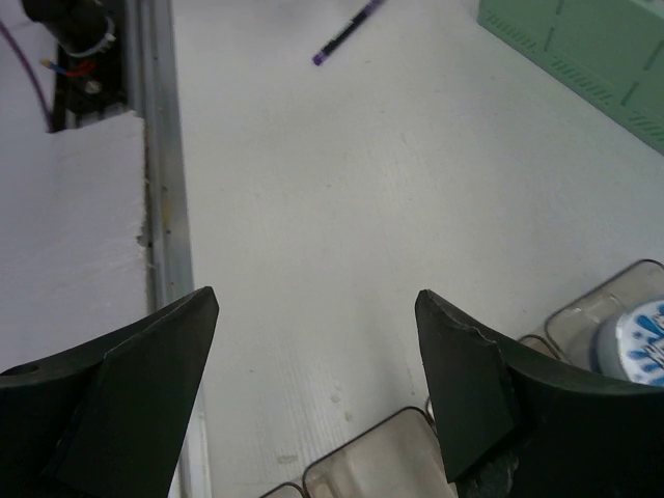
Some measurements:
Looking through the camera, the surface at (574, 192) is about 0.312 metres away.
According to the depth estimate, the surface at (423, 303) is 0.142 metres from the camera.
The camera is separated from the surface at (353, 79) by 0.399 metres.
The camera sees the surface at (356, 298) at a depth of 0.316 metres.
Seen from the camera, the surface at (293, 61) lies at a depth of 0.425 metres.
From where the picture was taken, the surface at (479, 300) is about 0.297 metres away.
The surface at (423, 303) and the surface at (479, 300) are 0.173 metres apart.
